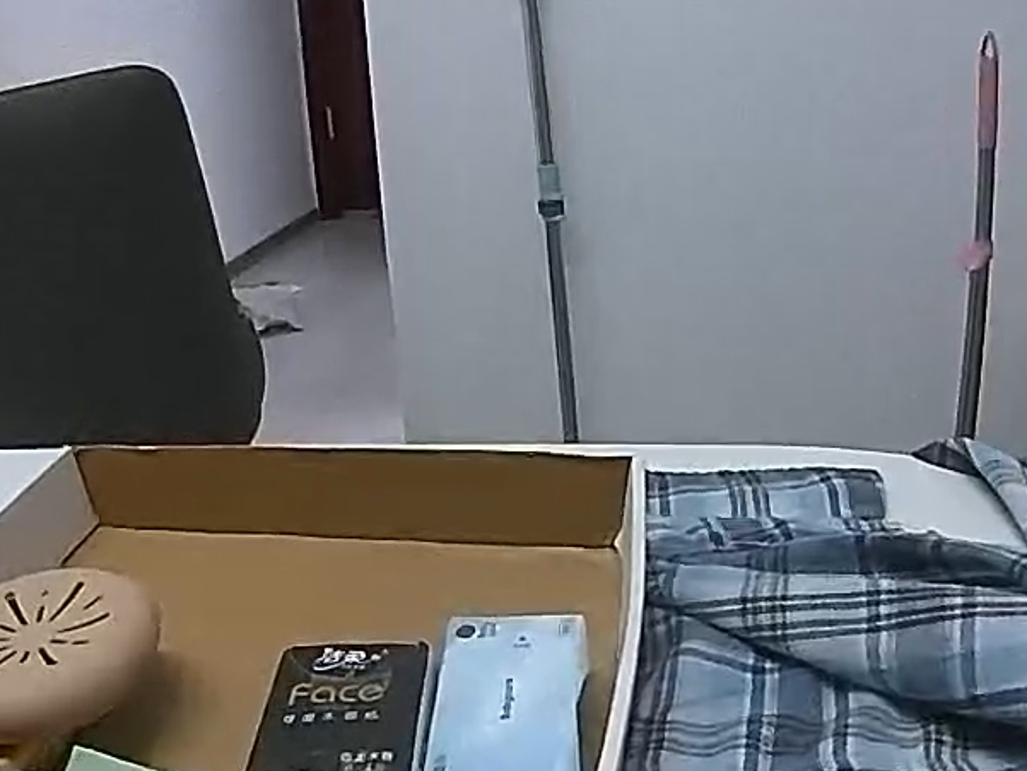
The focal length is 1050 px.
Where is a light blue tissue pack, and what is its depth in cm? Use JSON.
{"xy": [504, 758], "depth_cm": 26.7}
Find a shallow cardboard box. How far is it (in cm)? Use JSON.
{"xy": [267, 549], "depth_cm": 41.1}
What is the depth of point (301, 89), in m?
4.015
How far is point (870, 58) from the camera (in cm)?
119.5
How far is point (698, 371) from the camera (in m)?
1.452
